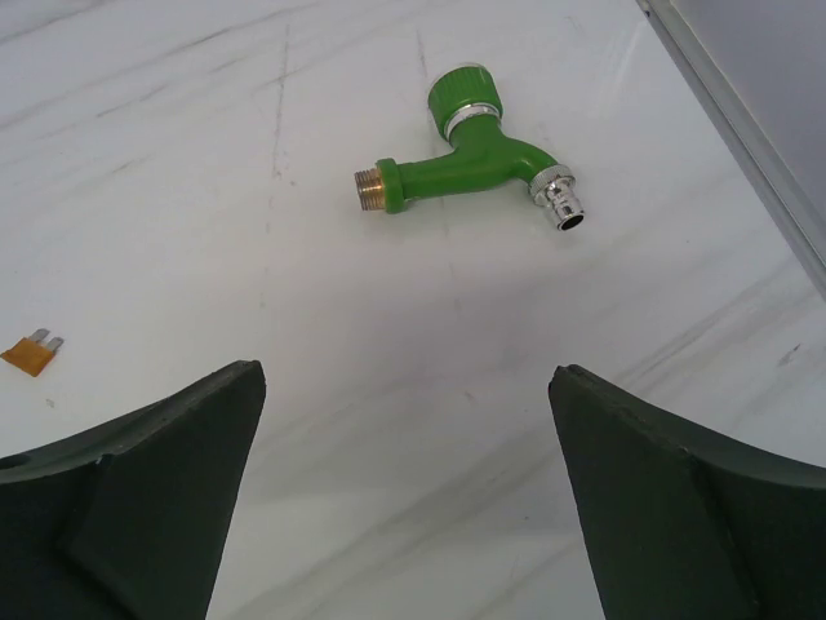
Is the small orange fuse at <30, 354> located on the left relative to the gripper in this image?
yes
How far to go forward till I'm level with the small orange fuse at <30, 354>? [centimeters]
4.8 cm.
